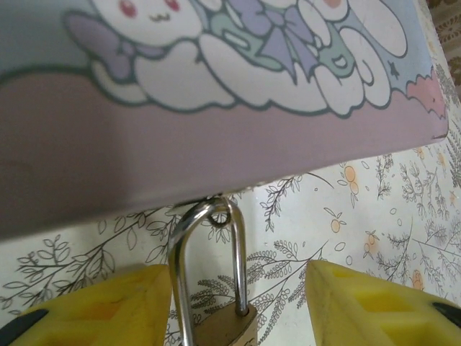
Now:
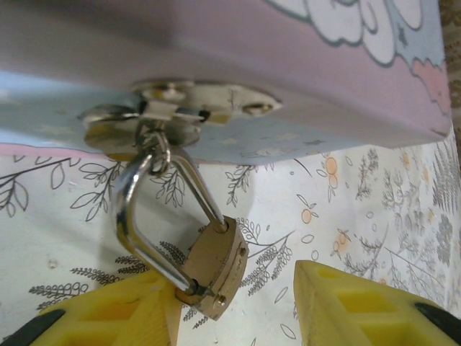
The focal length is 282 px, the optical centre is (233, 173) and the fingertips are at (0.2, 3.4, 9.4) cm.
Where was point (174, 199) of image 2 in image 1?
[223, 236]
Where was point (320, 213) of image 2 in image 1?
[347, 219]
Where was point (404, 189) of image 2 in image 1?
[422, 178]
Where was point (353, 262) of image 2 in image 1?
[385, 260]
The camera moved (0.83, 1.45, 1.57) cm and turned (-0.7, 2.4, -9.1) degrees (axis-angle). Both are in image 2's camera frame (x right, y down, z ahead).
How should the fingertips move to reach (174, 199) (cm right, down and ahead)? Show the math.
Same point in image 1: (223, 236)
Lens distortion: small
Without the rotation = (223, 236) rotated by (0.7, -2.4, 9.1) degrees = (202, 229)
Disparity in y = 229 - 199 = 30 px
Pixels from centre = 229 - 173 = 56 px
Depth = (focal length × move down - pixels from centre × move ahead) / disparity = (282 × 1.45 - 56 × 1.57) / 30 = (408.9 - 87.92) / 30 = 320.98 / 30 = 10.7 cm
Right of the camera = (x - centre x) × depth / focal length = (174 - 233) × 10.7 / 282 = -2.2 cm
Down from the camera = (y - centre y) × depth / focal length = (199 - 173) × 10.7 / 282 = 1.0 cm
Offset = (right, down, depth) - fingertips = (-2.2, 1.0, 10.7) - (0.2, 3.4, 9.4) = (-2.4, -2.4, 1.3) cm
Between the fingers? no
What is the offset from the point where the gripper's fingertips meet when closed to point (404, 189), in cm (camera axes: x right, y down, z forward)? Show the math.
Same point in image 1: (422, 178)
Lens distortion: small
Without the rotation = (422, 178) rotated by (0.7, -2.4, 9.1) degrees = (402, 203)
Disparity in y = 203 - 189 = 14 px
Pixels from centre = 203 - 173 = 30 px
Depth = (focal length × move down - pixels from centre × move ahead) / disparity = (282 × 1.45 - 30 × 1.57) / 14 = (408.9 - 47.1) / 14 = 361.8 / 14 = 25.8 cm
Right of the camera ≈ 15.9 cm
Down from the camera ≈ 1.5 cm
Offset = (right, down, depth) - fingertips = (15.9, 1.5, 25.8) - (0.2, 3.4, 9.4) = (15.7, -1.9, 16.4) cm
Between the fingers? no
